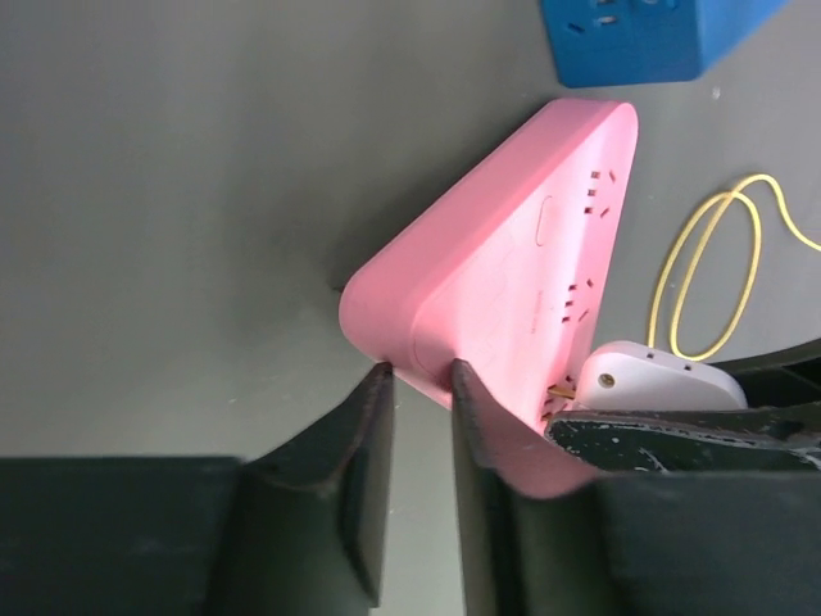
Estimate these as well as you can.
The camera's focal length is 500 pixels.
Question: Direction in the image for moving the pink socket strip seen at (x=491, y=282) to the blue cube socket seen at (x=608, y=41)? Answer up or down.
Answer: up

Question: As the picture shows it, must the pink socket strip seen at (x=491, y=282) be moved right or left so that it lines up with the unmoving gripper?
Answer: left

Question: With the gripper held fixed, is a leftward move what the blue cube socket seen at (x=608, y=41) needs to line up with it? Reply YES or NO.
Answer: YES

